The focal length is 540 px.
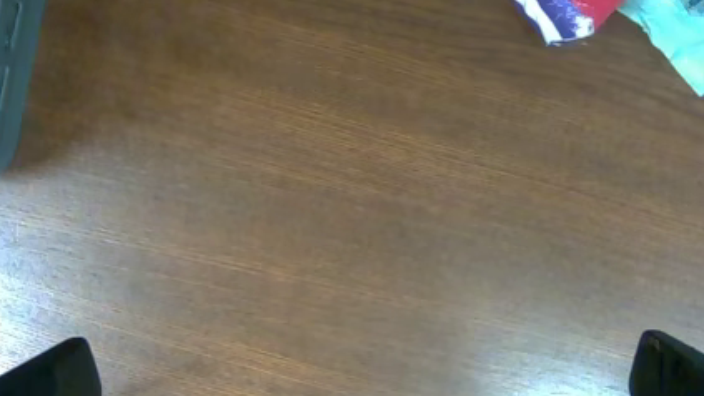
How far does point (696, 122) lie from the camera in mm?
352

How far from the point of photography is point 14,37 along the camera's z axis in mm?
315

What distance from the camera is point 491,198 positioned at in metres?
0.360

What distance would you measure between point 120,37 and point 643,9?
330mm

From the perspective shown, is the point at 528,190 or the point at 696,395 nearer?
the point at 696,395

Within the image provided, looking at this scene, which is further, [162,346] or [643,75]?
[162,346]

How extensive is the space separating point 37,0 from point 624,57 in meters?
0.374

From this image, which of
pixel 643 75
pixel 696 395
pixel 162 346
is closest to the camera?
pixel 696 395

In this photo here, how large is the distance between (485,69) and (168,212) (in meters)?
0.228

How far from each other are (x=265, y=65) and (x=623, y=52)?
0.235 meters

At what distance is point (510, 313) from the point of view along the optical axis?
0.372 m

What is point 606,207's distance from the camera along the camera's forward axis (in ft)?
1.184

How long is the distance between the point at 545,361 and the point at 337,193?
0.187 m

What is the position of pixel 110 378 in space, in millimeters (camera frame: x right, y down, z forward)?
(-165, 123, 379)

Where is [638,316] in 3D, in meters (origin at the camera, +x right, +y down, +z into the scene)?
(0.200, 0.083, 0.373)

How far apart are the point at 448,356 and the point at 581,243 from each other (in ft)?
0.394

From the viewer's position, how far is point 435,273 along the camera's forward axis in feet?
1.208

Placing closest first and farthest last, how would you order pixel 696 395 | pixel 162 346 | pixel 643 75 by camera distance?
pixel 696 395 → pixel 643 75 → pixel 162 346

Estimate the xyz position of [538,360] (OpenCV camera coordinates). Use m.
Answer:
(0.130, 0.113, 0.377)

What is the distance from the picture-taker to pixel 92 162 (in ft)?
1.172

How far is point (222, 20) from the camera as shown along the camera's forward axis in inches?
13.51

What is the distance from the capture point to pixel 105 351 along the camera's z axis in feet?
1.235
